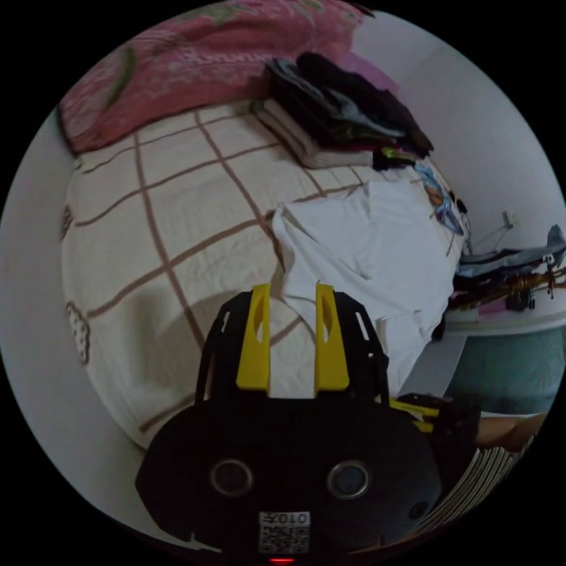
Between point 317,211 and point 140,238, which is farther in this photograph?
point 317,211

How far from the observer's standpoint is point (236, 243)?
272mm

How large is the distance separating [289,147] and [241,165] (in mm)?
161

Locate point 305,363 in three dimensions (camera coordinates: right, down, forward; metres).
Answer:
(0.036, 0.131, 0.274)

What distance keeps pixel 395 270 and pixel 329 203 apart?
0.239 metres

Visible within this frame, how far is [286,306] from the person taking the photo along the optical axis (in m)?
0.279

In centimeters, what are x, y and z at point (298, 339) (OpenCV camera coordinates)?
(2.2, 8.7, 27.5)

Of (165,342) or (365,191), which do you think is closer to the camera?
(165,342)

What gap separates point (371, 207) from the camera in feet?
1.261

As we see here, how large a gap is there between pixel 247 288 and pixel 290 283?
0.248 ft

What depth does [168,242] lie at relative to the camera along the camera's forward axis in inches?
9.36

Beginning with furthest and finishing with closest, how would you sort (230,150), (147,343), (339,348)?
(230,150) → (147,343) → (339,348)

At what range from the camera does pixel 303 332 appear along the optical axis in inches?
11.06

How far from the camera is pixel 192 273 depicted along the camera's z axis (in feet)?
0.801

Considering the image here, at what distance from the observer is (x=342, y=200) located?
13.93 inches

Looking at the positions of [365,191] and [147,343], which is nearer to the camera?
[147,343]

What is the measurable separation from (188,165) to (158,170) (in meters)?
0.073

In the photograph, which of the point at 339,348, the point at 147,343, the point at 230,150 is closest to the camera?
the point at 339,348

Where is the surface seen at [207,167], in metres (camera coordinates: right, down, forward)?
(-0.170, -0.265, 0.281)

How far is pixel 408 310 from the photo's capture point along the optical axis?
372 millimetres

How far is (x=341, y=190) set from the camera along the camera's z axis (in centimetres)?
37.9

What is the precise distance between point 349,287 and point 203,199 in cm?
33.7

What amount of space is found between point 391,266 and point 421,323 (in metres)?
0.209
